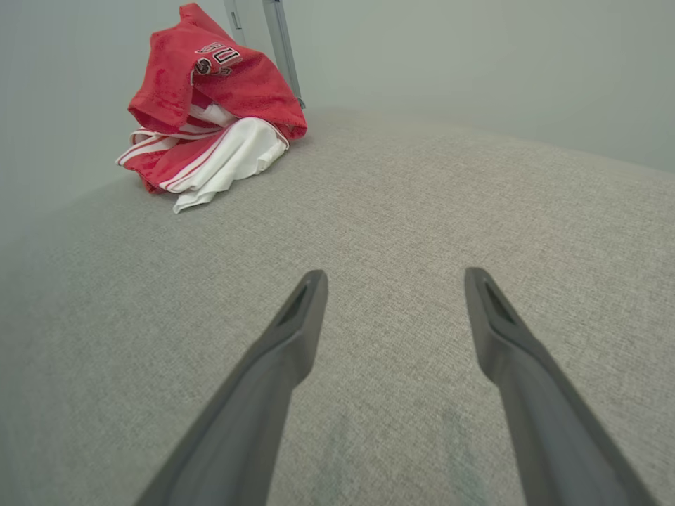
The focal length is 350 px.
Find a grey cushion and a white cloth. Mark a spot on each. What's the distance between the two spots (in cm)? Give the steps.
Grey cushion: at (661, 273), depth: about 19.6 cm
White cloth: at (249, 146), depth: about 32.8 cm
Difference across the image: about 30.8 cm
Depth difference = 32.8 - 19.6 = 13.2 cm
Straight-line distance = sqrt(difference across the image^2 + depth difference^2) = sqrt(30.8^2 + 13.2^2) = 33.5 cm
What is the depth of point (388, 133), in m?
0.40
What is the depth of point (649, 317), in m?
0.17
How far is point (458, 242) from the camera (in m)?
0.23
